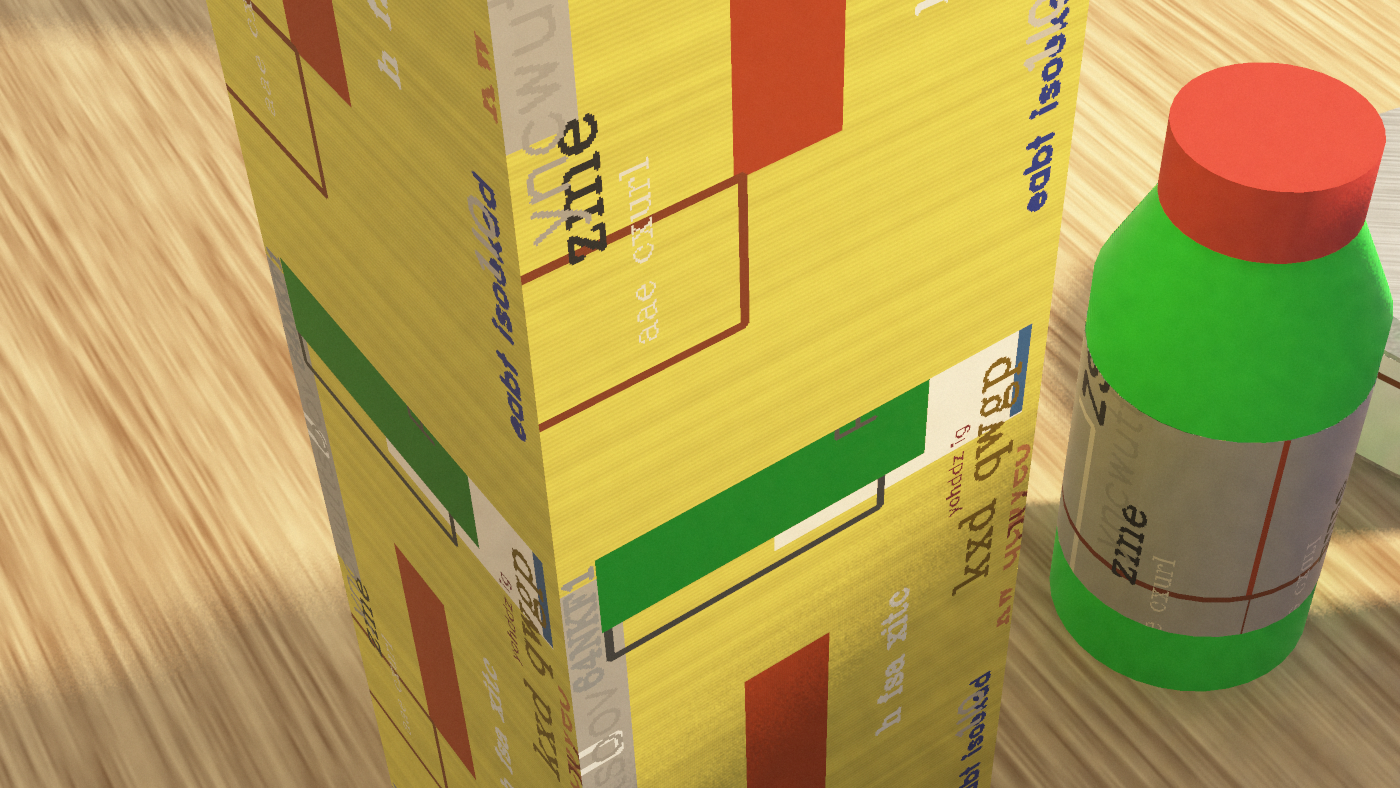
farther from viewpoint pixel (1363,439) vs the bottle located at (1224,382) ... pixel (1363,439)
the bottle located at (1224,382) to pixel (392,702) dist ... 13.0 cm
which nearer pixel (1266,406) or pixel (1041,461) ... pixel (1266,406)
